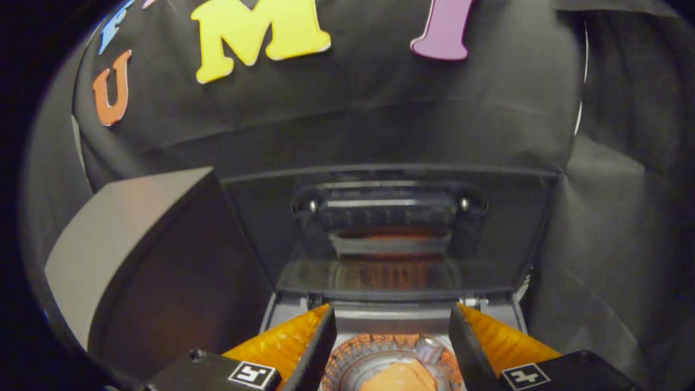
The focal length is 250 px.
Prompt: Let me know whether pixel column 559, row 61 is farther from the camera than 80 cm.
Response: no

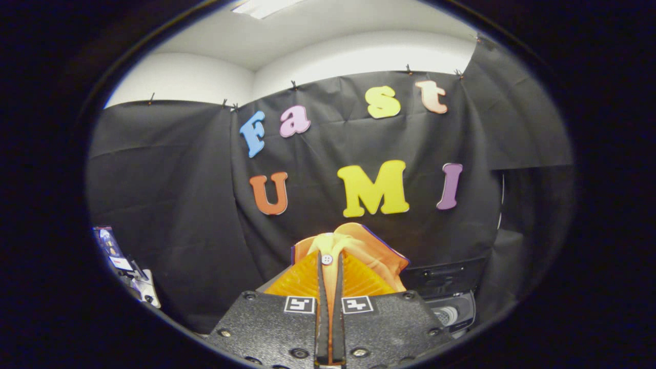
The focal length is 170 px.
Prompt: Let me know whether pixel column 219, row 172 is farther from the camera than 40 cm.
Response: yes

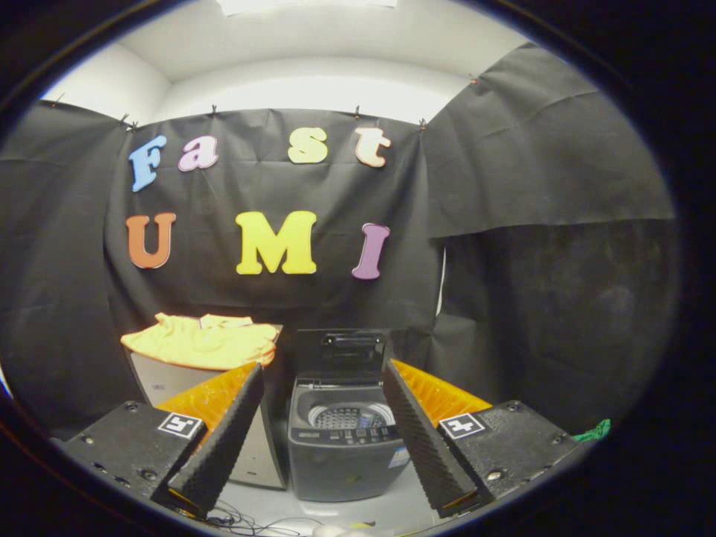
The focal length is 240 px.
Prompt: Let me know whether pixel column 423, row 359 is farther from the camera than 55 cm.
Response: yes

